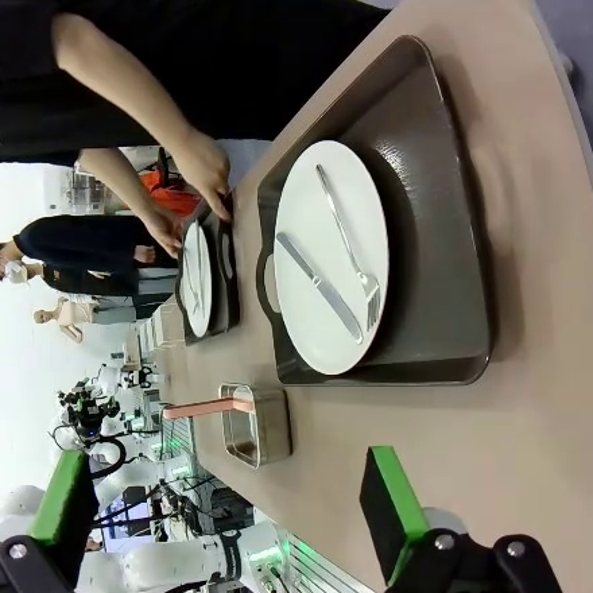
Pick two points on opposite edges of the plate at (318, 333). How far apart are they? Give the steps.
Real size ≈ 25.4 cm
Edge pixels: (331, 142), (331, 373)
Size in the image = 373 - 142 = 231 px
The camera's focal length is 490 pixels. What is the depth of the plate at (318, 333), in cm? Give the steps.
Depth = focal length · real size / size in the image = 490 · 25.4 / 231 = 53.9 cm
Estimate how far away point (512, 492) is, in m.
0.317
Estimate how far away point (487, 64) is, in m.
0.297
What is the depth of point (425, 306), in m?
0.406
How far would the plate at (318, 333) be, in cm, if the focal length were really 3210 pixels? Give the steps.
Depth = focal length · real size / size in the image = 3210 · 25.4 / 231 = 353.0 cm
